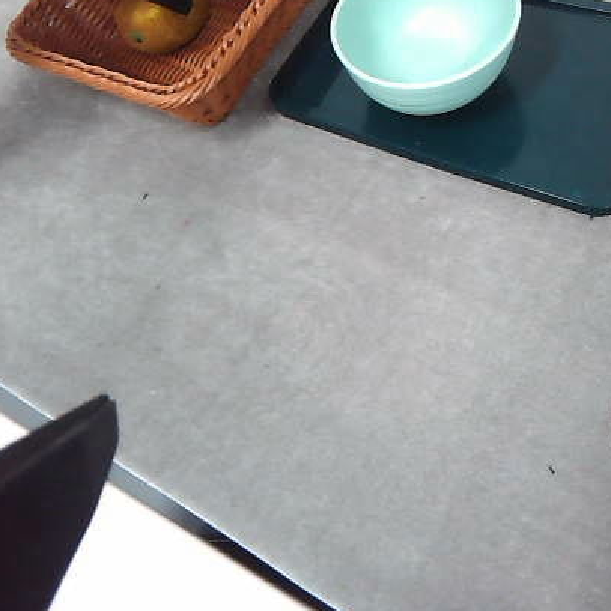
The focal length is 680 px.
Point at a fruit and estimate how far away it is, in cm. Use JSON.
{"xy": [158, 26], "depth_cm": 49.2}
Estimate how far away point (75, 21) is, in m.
0.532
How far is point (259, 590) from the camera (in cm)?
34.1
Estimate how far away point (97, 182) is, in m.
0.493
